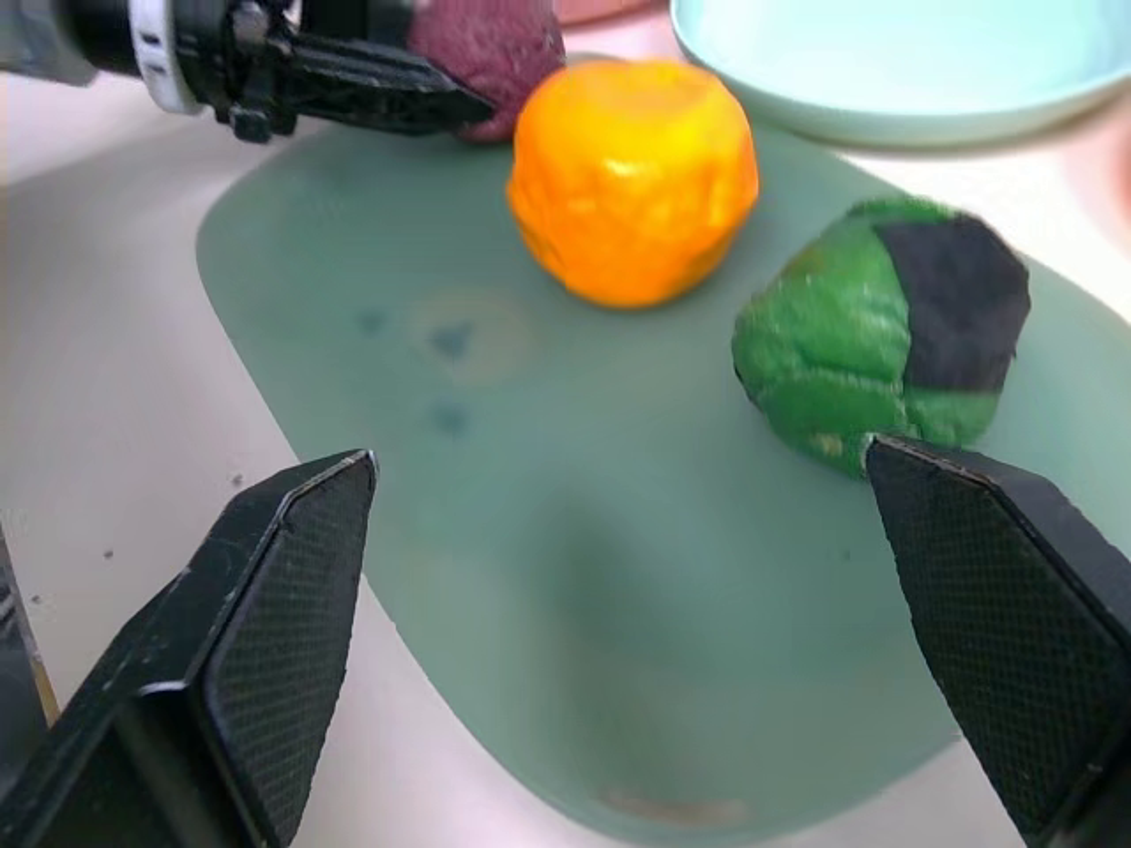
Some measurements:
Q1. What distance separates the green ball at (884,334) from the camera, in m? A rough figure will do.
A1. About 0.14 metres

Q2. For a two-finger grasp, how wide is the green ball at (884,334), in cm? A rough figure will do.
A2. About 6 centimetres

